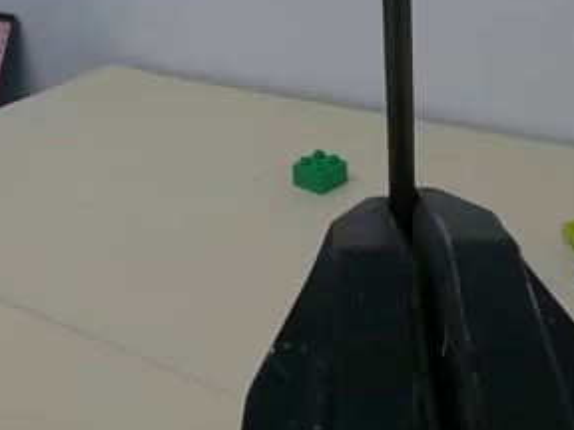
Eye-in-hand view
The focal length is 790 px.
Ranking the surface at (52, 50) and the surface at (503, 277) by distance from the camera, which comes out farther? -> The surface at (52, 50)
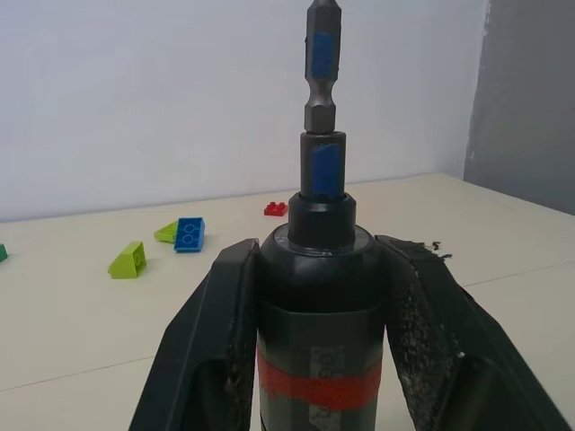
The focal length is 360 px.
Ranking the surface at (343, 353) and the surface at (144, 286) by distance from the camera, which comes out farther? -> The surface at (144, 286)
